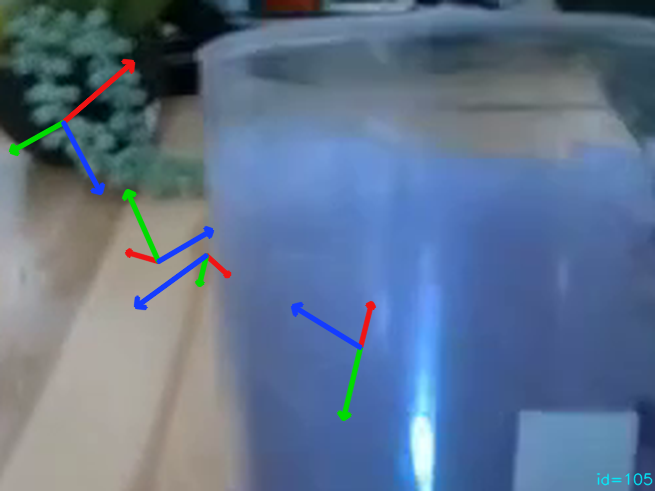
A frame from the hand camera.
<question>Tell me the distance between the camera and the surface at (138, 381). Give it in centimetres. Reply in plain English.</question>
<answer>Roughly 29.9 cm.</answer>
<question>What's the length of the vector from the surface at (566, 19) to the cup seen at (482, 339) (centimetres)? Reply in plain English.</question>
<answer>2.4 cm</answer>
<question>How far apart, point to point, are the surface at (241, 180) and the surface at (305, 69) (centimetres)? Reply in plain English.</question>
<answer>Close to 1.1 cm.</answer>
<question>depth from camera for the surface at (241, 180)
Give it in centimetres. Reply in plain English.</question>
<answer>That's 7.1 cm.</answer>
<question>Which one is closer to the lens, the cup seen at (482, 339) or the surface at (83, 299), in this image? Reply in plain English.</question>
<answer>The cup seen at (482, 339) sits closer.</answer>
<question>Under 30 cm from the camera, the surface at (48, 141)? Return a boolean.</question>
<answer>False</answer>
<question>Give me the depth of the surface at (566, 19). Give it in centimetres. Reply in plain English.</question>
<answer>6.1 cm, roughly.</answer>
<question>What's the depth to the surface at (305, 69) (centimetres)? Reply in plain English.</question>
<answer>Approximately 6.6 cm.</answer>
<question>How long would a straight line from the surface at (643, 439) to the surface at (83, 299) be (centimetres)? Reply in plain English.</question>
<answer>About 31.4 cm apart.</answer>
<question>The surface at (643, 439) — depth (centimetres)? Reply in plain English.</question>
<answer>Estimated at 6.2 cm.</answer>
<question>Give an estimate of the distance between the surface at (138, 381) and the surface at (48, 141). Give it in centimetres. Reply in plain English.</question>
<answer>Roughly 18.1 cm in a straight line.</answer>
